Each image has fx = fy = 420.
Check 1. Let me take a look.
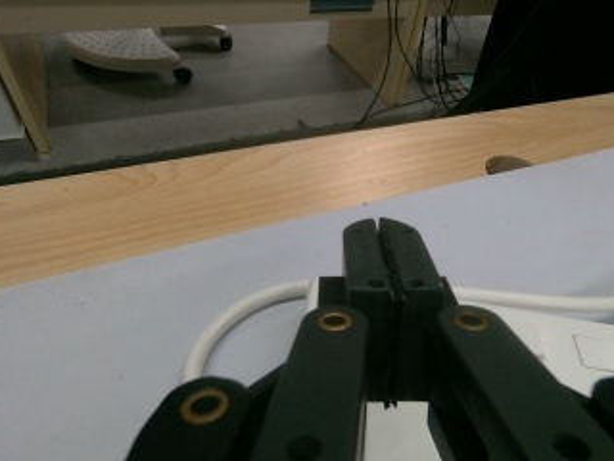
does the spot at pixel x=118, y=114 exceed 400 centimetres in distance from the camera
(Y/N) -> N.
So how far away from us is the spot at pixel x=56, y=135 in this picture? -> 133 centimetres.
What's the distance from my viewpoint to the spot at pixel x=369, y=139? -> 33 centimetres.
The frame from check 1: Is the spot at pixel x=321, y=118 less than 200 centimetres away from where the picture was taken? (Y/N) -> Y.
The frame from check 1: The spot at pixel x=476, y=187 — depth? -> 26 centimetres.
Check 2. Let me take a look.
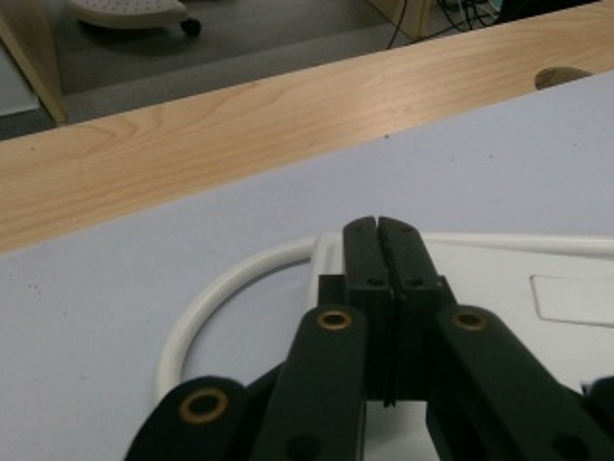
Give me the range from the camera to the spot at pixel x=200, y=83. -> 135 centimetres.
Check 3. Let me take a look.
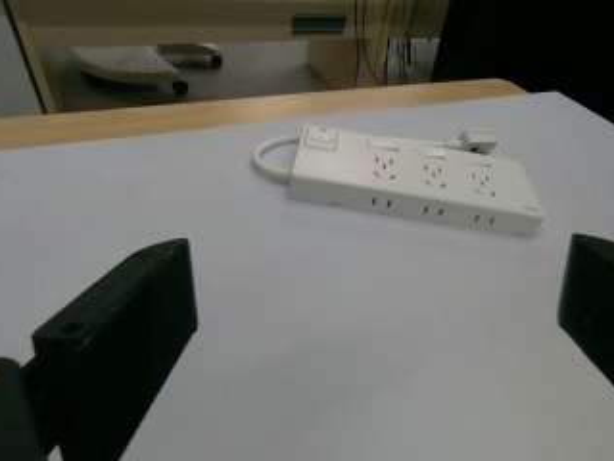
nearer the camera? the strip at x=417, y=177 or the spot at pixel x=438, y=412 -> The spot at pixel x=438, y=412.
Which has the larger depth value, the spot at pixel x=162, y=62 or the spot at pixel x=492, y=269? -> The spot at pixel x=162, y=62.
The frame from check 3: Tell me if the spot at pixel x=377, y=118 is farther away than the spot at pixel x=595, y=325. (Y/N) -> Y.
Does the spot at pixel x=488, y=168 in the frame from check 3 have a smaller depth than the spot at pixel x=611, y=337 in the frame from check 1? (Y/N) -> N.
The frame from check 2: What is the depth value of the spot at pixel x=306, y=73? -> 26 centimetres.
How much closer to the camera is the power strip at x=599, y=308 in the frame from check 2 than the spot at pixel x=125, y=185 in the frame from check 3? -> 23 centimetres.
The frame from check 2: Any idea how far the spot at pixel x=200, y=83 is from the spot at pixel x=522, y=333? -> 140 centimetres.
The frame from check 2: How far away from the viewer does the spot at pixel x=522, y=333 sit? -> 10 centimetres.
